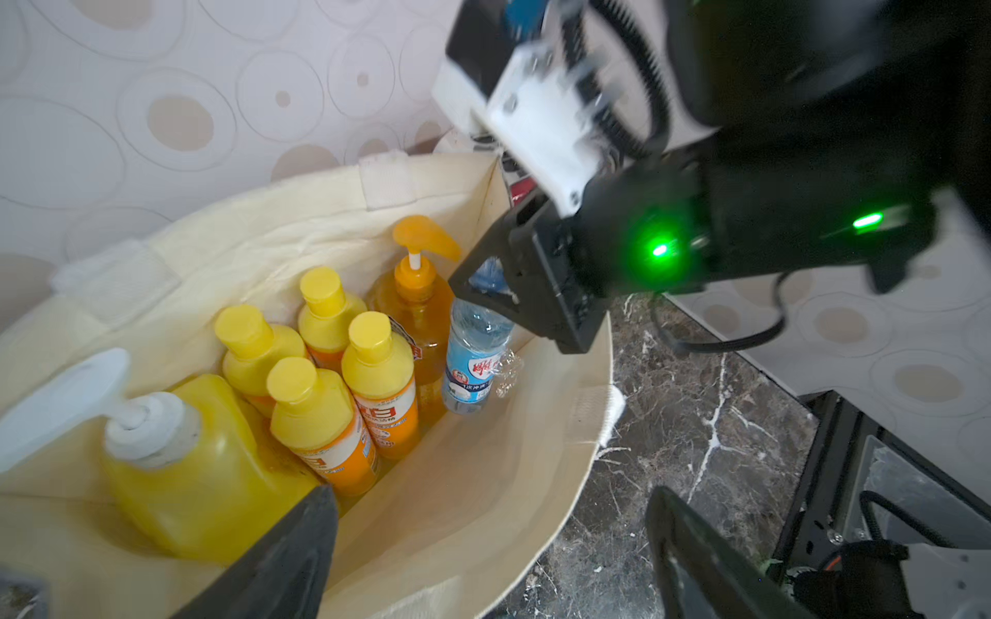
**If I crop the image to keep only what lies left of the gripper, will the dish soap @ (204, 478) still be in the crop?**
Yes.

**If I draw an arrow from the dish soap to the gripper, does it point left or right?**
Right.

